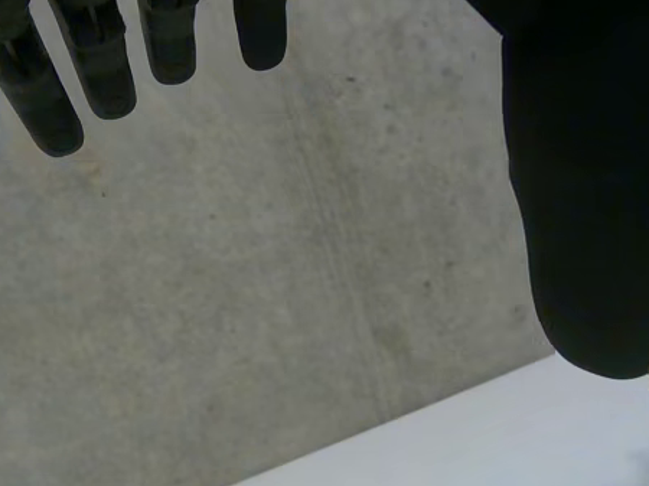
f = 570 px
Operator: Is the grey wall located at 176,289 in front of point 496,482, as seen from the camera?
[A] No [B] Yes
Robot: A
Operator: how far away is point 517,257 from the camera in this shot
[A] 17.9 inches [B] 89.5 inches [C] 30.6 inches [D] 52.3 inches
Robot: C
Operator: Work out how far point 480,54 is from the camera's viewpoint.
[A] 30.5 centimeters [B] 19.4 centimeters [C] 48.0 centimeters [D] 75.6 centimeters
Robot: D
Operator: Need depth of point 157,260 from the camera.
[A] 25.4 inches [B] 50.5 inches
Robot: A
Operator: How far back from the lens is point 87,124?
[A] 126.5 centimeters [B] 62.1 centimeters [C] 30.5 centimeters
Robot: B
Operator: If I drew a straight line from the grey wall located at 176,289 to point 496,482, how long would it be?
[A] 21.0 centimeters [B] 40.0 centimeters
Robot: B
